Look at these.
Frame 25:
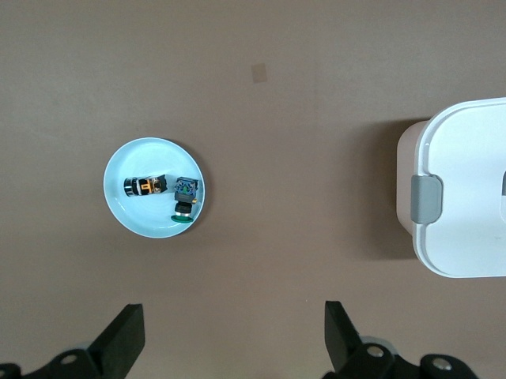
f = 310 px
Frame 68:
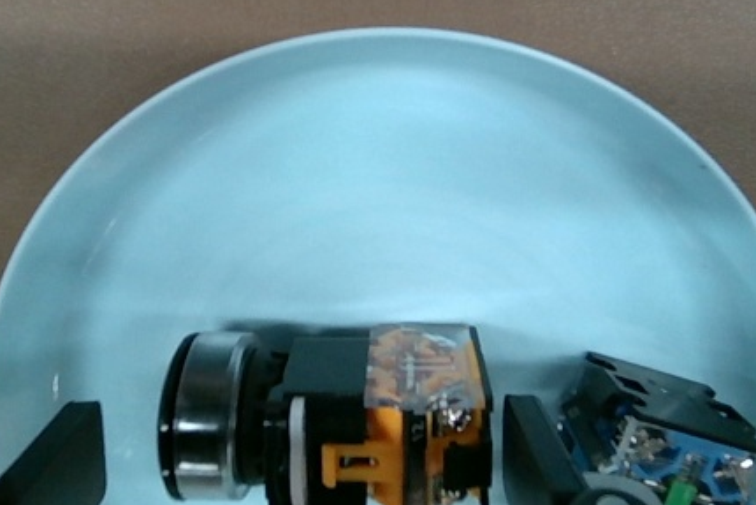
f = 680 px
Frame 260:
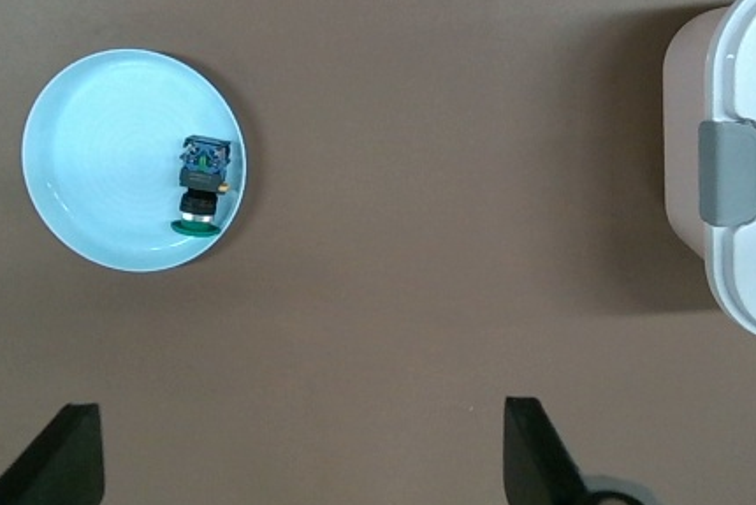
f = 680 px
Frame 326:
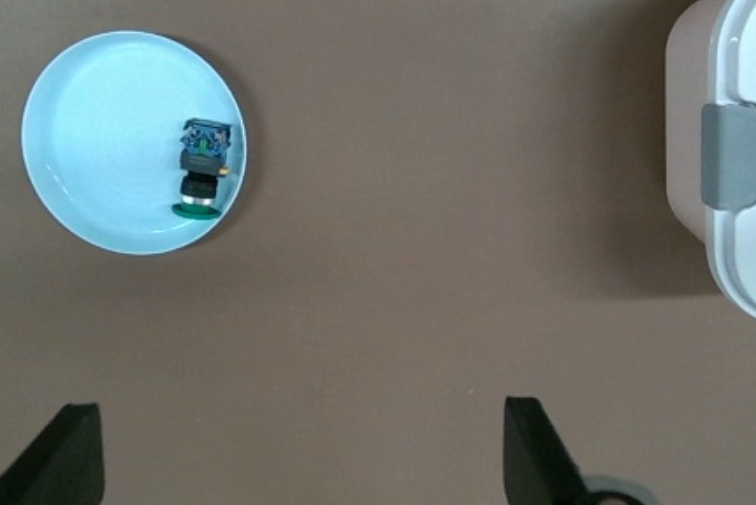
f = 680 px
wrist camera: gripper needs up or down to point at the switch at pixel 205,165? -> Up in the wrist-cam view.
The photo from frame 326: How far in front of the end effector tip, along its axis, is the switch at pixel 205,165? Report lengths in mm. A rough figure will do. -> Around 376 millimeters to go.
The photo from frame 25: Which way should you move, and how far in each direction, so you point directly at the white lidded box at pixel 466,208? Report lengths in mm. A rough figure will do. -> Slide 284 millimeters right and 21 millimeters up.
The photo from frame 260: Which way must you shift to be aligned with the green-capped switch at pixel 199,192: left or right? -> The answer is left.
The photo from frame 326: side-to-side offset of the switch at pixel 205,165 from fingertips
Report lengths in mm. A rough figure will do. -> It's 105 millimeters left.
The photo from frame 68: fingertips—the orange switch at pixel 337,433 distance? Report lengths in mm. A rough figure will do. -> The orange switch at pixel 337,433 is 35 millimeters away.
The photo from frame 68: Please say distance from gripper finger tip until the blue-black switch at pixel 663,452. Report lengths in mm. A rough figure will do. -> The gap is 79 millimeters.
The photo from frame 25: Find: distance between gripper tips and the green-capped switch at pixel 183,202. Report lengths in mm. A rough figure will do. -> My estimate: 397 millimeters.
